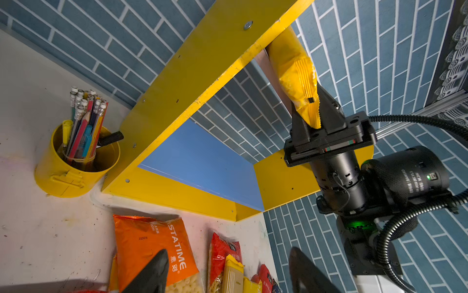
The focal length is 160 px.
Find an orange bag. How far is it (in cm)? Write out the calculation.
Pixel: (143, 235)
Opposite edges: (117, 253), (190, 248)
Size in the image = sqrt((190 - 117)^2 + (253 - 248)^2) = 73 px
Actual size: about 15.7 cm
Distance = focal length * actual size / size in the image = 160 * 15.7 / 73 = 34.4 cm
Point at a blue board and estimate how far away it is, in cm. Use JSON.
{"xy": [192, 159], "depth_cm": 42.4}
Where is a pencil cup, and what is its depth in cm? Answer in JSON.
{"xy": [62, 180], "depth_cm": 25.7}
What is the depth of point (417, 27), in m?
0.452
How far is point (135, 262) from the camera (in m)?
0.295
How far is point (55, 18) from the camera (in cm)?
36.4
